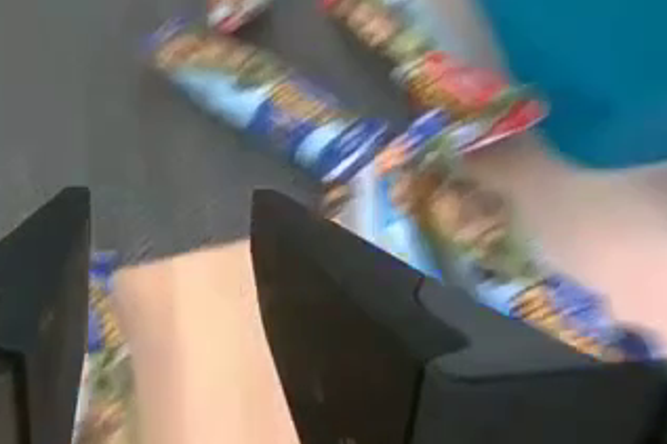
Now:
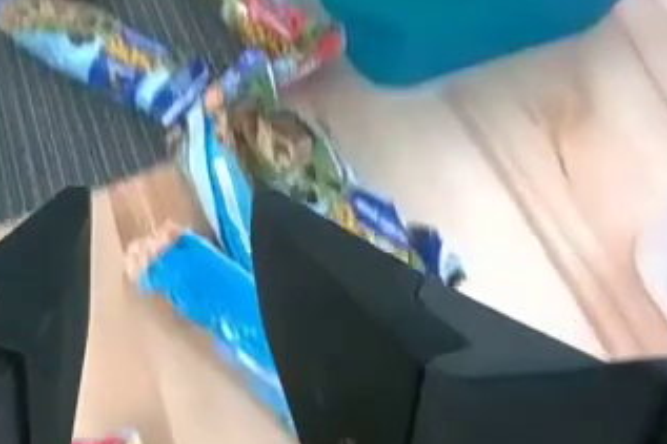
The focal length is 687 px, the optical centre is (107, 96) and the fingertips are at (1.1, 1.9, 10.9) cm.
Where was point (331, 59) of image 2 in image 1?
[524, 131]
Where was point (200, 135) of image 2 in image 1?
[373, 196]
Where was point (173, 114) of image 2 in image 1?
[341, 171]
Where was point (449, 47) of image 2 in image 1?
[664, 131]
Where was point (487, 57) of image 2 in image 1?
out of view
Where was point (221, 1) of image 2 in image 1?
[399, 59]
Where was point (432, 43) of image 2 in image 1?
[643, 124]
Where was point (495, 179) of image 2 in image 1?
out of view
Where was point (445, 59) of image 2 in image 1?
[659, 145]
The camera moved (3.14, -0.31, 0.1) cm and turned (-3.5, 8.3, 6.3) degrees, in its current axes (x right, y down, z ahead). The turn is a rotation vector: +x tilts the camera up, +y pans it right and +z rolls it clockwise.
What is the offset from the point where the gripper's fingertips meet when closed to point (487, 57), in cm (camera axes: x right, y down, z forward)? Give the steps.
In image 1: out of view, so can't triangulate
Depth by eye ≈ 29.6 cm
Right of the camera = (x - centre x) · depth / focal length = (487 - 107) · 29.6 / 687 = 16.4 cm
Down from the camera = (y - centre y) · depth / focal length = (57 - 96) · 29.6 / 687 = -1.7 cm
Offset = (right, down, depth) - fingertips = (16.4, -1.7, 29.6) - (1.1, 1.9, 10.9) = (15.3, -3.6, 18.7) cm
If I closed now, would that point be between the fingertips? no
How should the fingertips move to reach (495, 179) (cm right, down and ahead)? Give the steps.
In image 1: out of view, so can't triangulate
Depth by eye ≈ 27.7 cm
Right of the camera ≈ 15.8 cm
Down from the camera ≈ 3.4 cm
Offset = (right, down, depth) - fingertips = (15.8, 3.4, 27.7) - (1.1, 1.9, 10.9) = (14.7, 1.5, 16.8) cm
If I closed now, would that point be between the fingertips? no
